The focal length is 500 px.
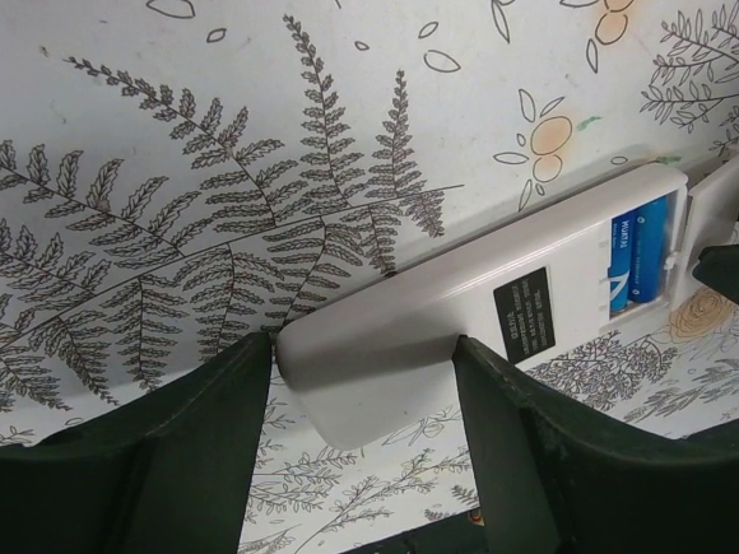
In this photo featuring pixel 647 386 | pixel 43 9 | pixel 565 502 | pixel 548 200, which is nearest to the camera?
pixel 565 502

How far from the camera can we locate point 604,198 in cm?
14.5

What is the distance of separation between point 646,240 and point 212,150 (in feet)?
0.43

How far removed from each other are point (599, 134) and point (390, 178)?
0.06m

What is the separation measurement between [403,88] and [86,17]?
67 mm

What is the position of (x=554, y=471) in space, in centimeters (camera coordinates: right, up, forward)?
(2.7, -2.8, 7.1)

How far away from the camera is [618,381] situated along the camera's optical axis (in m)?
0.23

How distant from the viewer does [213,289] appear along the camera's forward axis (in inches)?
5.35

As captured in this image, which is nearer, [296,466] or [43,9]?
[43,9]

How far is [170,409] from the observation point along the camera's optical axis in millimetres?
87

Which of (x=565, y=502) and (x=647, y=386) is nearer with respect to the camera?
(x=565, y=502)

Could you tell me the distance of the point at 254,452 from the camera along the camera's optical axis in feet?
0.42

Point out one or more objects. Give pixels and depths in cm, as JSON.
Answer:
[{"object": "bench", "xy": [224, 129], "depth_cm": 11.3}, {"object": "blue batteries", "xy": [638, 248], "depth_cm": 15.7}]

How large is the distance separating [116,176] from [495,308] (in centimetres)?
10.4

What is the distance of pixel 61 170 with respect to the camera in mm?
108

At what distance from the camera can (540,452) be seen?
0.253 ft

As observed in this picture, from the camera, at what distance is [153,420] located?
82 mm

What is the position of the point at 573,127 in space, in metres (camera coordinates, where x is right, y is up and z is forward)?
(0.057, 0.042, 0.140)
